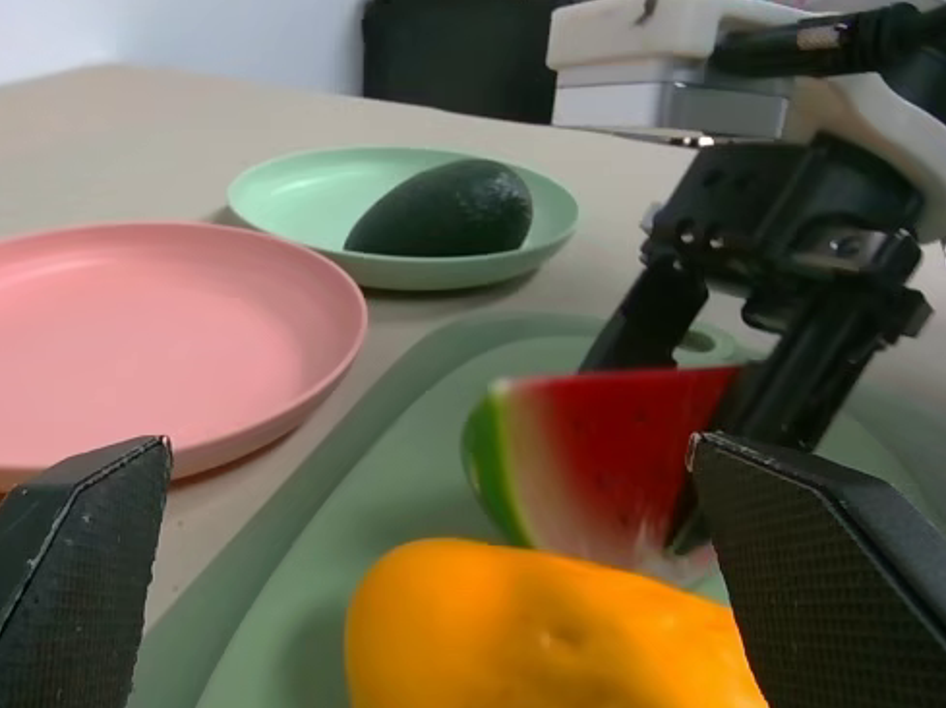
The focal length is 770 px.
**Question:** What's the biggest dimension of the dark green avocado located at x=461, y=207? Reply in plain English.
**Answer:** That's around 8.0 centimeters.

